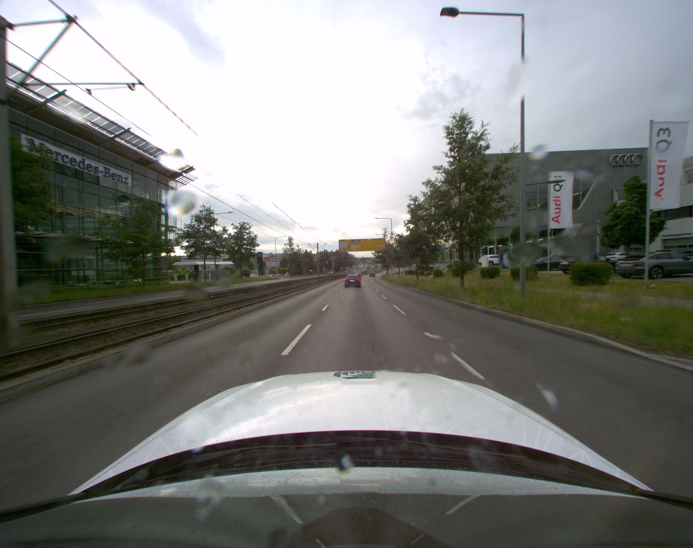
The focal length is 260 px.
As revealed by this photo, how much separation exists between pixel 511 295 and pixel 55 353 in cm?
1450

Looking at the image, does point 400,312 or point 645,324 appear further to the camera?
point 400,312

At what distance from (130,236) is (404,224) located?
27.4 m

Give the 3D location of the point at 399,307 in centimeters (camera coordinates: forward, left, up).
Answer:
(1174, -218, -157)

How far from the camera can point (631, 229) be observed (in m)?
18.7

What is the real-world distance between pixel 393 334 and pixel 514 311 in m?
5.12

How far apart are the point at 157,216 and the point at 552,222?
35.8 m

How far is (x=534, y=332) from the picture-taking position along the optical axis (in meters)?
6.50

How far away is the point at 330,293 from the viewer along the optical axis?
67.0 feet

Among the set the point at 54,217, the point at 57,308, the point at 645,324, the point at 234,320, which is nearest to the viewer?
the point at 645,324

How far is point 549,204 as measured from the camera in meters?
18.5

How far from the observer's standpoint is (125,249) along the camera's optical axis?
26.0 metres

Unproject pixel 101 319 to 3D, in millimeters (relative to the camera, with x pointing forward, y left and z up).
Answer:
(9192, 8866, -1631)

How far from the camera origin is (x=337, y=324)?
783 centimetres

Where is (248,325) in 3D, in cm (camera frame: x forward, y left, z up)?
(775, 308, -158)

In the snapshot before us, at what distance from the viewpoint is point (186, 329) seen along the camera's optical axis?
265 inches

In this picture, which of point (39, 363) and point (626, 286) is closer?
point (39, 363)

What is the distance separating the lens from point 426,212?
15.3m

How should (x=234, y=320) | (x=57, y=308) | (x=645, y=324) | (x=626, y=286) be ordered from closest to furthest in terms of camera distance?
(x=645, y=324), (x=234, y=320), (x=626, y=286), (x=57, y=308)

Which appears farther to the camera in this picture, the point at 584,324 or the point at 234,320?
the point at 234,320

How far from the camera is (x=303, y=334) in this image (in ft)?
21.6

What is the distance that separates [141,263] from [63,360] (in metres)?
26.7

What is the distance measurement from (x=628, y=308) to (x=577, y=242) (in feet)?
168
